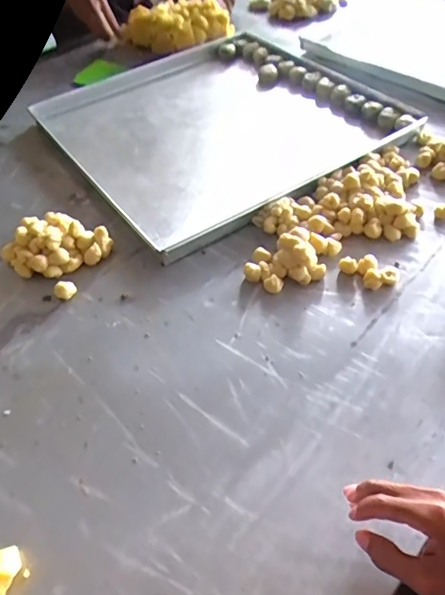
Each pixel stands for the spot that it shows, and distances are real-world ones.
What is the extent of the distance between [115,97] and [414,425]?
775 millimetres

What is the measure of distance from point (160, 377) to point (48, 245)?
23.4 cm

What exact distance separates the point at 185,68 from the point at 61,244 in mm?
539

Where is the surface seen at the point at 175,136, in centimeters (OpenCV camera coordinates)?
(-7.9, -27.2, 80.3)

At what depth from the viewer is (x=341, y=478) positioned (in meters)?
0.43

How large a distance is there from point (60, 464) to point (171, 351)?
159mm

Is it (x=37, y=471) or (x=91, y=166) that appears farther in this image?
(x=91, y=166)

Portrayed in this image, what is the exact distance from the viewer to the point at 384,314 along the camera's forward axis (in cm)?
54.6

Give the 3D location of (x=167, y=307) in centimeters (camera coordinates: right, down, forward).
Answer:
(-6.7, 1.3, 57.0)

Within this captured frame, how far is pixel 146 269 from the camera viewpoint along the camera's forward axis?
61.4 centimetres

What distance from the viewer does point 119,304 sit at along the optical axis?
57.6 centimetres

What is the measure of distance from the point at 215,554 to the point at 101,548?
9.7 cm

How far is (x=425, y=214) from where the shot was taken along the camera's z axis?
649 millimetres

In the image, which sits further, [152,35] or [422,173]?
[152,35]

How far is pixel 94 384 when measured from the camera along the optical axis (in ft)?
1.67

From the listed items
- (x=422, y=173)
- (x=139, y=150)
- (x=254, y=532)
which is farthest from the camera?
(x=139, y=150)

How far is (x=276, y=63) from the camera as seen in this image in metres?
0.92

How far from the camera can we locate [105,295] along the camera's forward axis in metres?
0.59

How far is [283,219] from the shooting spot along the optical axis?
0.64 metres

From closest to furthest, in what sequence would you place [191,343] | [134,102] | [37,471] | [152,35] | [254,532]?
1. [254,532]
2. [37,471]
3. [191,343]
4. [134,102]
5. [152,35]

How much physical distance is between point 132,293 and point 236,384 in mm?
182

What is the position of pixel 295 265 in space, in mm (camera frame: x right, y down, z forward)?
(89, -39, 575)

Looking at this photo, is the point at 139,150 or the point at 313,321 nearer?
the point at 313,321
